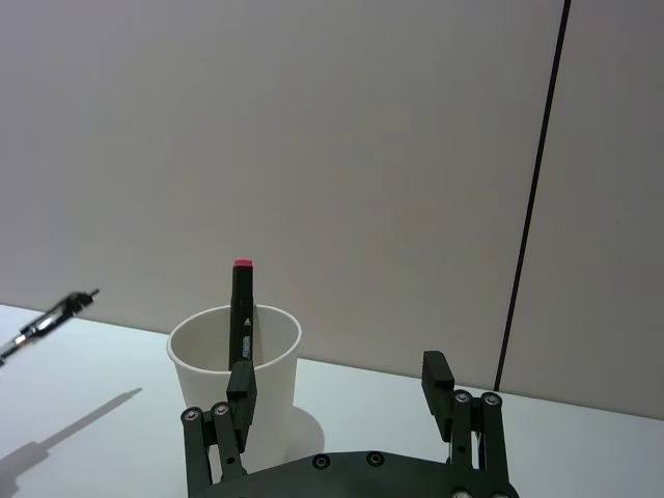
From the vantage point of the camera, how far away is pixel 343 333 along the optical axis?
0.437m

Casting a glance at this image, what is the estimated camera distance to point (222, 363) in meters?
0.319

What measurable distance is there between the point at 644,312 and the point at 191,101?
1.447 ft

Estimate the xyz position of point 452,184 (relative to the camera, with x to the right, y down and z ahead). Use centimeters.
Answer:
(10.4, -5.5, 34.4)

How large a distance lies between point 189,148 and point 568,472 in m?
0.443

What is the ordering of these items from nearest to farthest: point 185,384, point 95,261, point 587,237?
point 185,384
point 587,237
point 95,261

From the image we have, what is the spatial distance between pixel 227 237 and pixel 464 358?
0.272 m

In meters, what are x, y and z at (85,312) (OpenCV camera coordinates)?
(-0.321, 0.084, 0.535)

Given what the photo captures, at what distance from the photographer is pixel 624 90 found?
0.932ft

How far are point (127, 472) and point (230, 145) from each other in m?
0.293

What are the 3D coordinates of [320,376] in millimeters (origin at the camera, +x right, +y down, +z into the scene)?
(-10, 136, 436)

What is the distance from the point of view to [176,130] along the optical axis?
1.299ft

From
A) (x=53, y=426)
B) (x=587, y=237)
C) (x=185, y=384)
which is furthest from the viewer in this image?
(x=53, y=426)

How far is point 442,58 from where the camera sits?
309 millimetres

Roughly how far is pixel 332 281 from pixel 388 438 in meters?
0.154

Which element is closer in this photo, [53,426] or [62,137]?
[53,426]

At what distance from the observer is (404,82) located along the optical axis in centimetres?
32.3

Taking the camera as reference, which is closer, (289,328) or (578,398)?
(289,328)

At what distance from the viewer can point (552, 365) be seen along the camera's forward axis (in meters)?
0.384

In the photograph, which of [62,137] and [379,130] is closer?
[379,130]

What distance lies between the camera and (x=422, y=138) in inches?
13.22

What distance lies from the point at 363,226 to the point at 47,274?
0.425 m

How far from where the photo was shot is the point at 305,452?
1.134 feet
